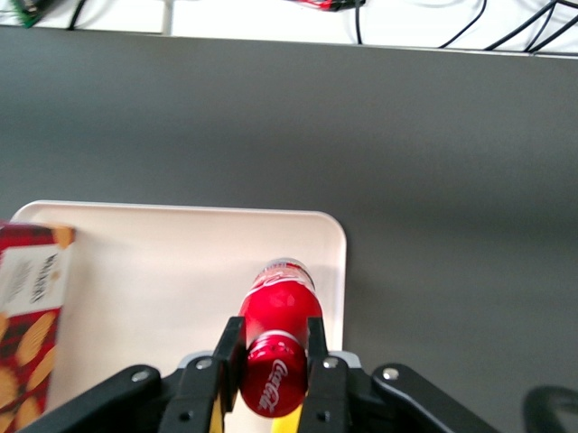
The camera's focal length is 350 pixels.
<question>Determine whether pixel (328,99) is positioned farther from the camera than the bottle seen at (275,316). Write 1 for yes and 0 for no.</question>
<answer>1</answer>
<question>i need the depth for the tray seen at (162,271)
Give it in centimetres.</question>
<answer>It's about 38.7 centimetres away.</answer>
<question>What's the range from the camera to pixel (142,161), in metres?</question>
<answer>That's 0.395 metres.</answer>
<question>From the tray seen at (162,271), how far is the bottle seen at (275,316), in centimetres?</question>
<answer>Just about 26.9 centimetres.</answer>
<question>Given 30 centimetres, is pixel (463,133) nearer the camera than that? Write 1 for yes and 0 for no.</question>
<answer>0</answer>
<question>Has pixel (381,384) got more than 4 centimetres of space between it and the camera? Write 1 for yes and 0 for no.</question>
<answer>1</answer>
